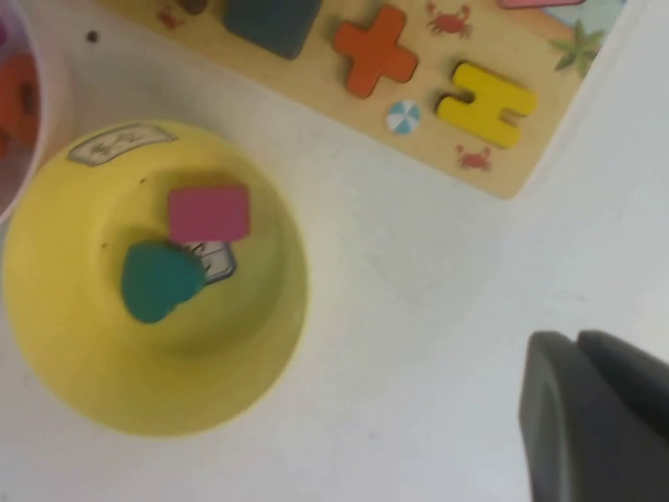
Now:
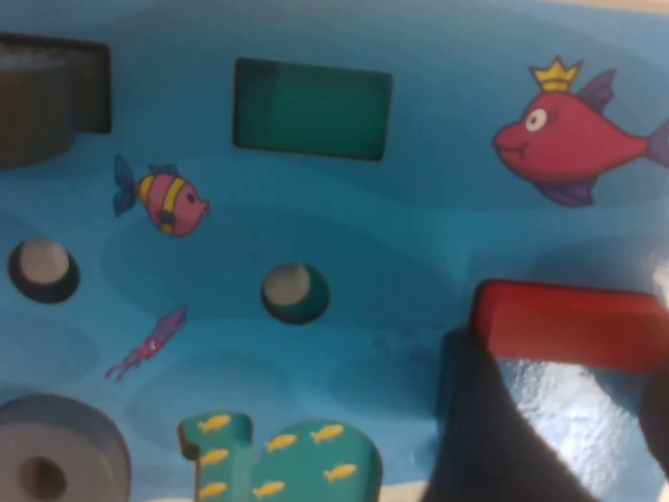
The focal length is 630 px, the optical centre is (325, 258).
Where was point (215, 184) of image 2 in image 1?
out of view
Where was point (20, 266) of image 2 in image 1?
out of view
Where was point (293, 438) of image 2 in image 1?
out of view
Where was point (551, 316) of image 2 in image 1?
out of view
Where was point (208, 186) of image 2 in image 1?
out of view
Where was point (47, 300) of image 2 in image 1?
out of view
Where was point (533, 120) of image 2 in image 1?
out of view
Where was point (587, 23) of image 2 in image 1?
out of view
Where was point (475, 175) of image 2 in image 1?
out of view
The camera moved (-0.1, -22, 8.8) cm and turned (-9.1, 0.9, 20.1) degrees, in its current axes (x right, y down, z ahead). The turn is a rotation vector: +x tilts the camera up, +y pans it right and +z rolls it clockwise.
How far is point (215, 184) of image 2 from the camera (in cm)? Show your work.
In image 1: out of view, so can't triangulate
Depth by eye ≈ 11.2 cm
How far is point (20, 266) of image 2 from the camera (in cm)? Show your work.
In image 1: out of view, so can't triangulate
Depth by eye ≈ 11.8 cm
